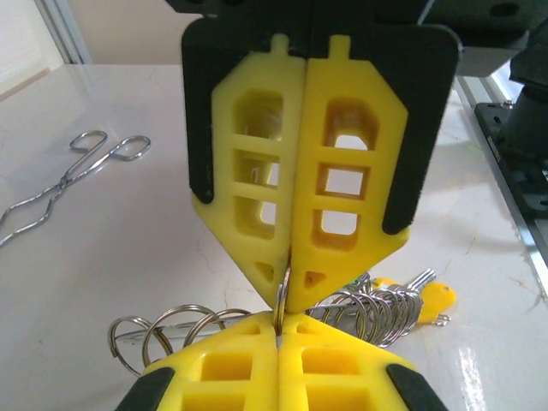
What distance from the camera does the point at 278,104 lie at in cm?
7.2

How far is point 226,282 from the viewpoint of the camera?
0.262m

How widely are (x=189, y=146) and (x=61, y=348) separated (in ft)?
0.754

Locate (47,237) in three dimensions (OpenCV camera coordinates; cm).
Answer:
(-21.1, 3.0, 31.0)

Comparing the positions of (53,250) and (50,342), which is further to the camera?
(53,250)

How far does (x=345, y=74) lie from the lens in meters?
0.062

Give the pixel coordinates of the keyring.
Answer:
(282, 295)

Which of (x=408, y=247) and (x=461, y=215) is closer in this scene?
(x=408, y=247)

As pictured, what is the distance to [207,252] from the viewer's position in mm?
285

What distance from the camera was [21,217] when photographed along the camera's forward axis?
333 millimetres

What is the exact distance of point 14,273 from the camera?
0.281 metres

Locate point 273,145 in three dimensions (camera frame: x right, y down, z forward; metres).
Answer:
(0.000, -0.012, 0.071)

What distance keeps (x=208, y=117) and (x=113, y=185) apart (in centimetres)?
33.1

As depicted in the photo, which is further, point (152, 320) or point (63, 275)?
point (63, 275)

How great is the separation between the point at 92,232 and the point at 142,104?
260mm

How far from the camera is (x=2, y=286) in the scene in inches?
10.71

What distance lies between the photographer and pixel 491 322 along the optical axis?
0.224m

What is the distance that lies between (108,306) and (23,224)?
150 mm
